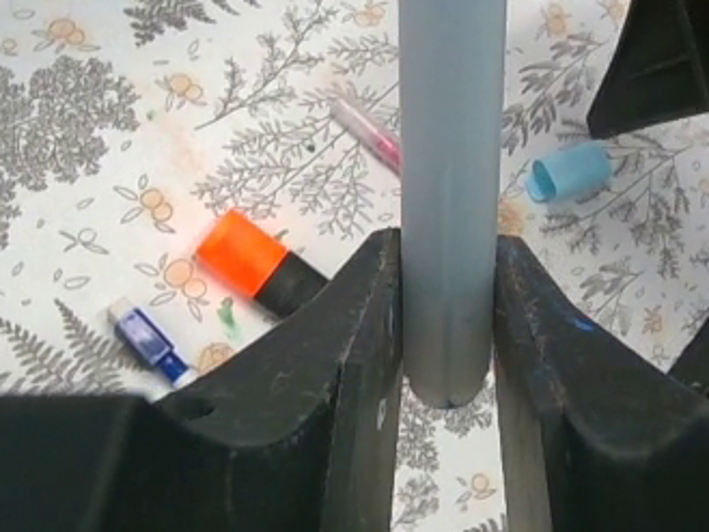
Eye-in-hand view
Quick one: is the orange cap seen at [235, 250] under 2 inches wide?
yes
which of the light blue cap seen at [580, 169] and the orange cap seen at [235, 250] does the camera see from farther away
the light blue cap
